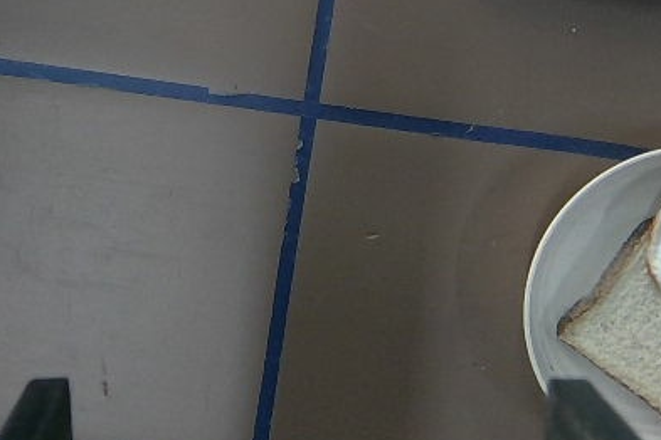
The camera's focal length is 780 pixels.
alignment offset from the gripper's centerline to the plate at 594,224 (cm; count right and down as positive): 20.3, 4.4
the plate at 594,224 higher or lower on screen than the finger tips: higher
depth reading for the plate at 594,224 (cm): 48.1
